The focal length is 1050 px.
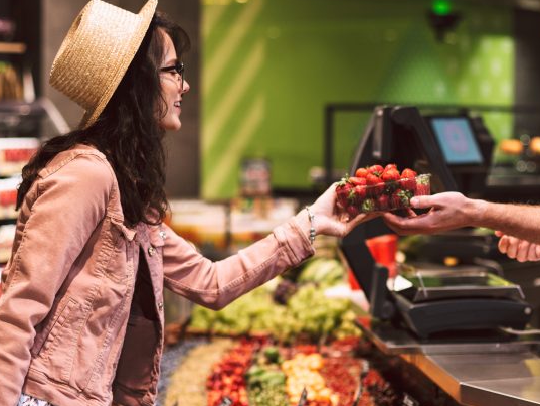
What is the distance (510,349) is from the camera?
10.8ft

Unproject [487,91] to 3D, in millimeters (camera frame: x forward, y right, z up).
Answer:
(13621, 2834, 1457)

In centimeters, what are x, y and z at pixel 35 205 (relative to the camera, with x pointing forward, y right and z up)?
(209, -46, 0)

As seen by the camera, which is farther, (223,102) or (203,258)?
(223,102)

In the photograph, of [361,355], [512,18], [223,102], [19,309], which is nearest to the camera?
[19,309]

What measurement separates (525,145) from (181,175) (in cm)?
353

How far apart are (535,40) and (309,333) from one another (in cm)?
960

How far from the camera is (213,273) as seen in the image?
8.37ft

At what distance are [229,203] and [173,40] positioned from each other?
5517 mm

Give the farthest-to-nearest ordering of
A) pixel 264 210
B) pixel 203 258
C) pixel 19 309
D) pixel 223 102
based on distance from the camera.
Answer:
pixel 223 102 > pixel 264 210 > pixel 203 258 > pixel 19 309

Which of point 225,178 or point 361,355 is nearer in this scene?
point 361,355

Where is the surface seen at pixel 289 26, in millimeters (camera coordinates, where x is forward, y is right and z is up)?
(11118, 203, 1858)

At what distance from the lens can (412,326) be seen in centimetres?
336

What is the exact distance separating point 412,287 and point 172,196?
6083 millimetres

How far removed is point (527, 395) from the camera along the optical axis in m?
2.61

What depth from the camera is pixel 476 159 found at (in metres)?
5.13

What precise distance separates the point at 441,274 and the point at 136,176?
165 centimetres

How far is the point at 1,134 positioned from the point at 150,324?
5.91 meters

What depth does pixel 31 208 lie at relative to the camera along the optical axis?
2142 mm

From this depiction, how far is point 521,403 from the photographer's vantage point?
258 cm

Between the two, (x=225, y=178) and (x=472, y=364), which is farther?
(x=225, y=178)

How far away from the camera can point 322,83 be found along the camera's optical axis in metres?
11.7

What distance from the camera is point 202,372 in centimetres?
458
